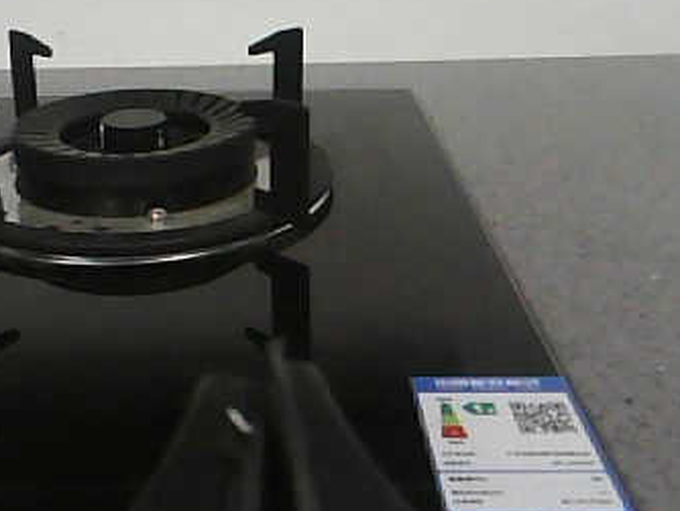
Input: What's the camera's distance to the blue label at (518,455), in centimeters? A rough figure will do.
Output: Depth: 27cm.
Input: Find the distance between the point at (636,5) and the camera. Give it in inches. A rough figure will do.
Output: 29in or so.
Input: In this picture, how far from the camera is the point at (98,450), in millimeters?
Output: The camera is 272mm from the point at (98,450).
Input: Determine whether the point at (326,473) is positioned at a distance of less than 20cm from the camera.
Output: yes
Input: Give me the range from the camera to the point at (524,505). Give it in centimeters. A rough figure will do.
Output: It's about 26cm away.
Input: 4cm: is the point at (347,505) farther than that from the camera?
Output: yes
